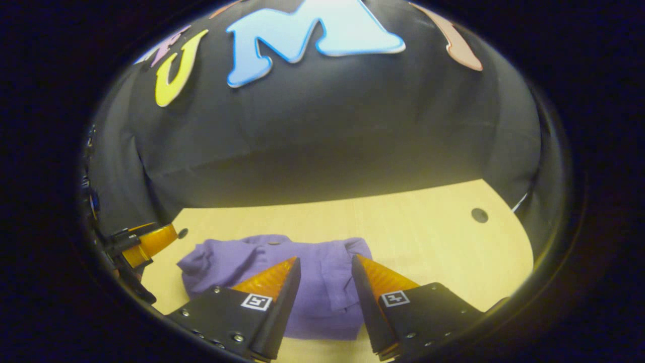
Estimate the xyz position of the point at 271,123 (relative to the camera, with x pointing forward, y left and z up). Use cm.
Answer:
(30.8, 11.0, 14.9)

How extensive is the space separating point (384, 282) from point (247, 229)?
1.246ft

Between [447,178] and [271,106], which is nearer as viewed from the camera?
[271,106]

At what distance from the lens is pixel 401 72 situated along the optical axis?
0.216 metres

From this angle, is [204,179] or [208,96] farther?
[204,179]

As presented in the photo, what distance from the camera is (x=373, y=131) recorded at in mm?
309

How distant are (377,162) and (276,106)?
10.33 inches

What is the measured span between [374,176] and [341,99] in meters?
0.218

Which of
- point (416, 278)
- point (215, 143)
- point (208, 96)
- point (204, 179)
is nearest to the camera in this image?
point (416, 278)

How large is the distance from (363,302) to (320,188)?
0.345 meters

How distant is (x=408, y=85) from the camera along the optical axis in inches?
9.19

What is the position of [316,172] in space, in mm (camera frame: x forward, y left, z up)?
(383, 17, 35)

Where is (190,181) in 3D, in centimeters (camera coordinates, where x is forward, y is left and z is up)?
(41.7, 45.4, 1.5)

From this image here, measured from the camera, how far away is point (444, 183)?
39.1cm

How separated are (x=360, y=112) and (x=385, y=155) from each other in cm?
12.5

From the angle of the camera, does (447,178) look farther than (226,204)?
No

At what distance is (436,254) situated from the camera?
226 millimetres

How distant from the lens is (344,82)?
0.808ft

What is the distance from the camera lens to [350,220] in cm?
35.7

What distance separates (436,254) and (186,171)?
71.3 cm

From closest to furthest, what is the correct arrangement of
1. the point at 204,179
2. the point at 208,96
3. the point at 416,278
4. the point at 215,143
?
1. the point at 416,278
2. the point at 208,96
3. the point at 215,143
4. the point at 204,179

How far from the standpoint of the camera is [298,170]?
1.253ft

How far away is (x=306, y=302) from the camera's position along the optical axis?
0.176m
